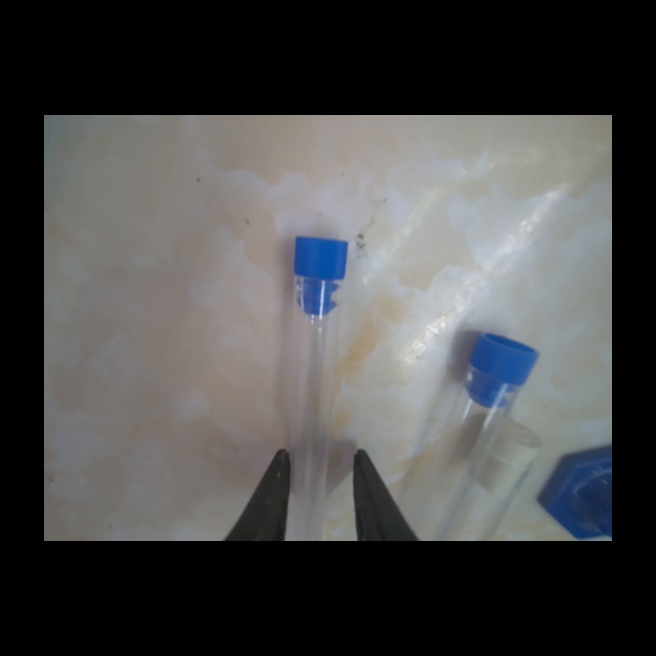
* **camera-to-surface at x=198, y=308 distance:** 84 mm
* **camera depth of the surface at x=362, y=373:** 89 mm
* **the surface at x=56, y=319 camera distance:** 86 mm
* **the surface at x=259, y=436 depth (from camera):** 99 mm
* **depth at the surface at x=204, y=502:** 110 mm
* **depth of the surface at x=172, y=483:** 108 mm
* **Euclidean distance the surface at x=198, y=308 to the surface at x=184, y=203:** 32 mm
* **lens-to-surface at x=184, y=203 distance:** 74 mm
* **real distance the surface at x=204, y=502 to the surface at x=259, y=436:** 47 mm
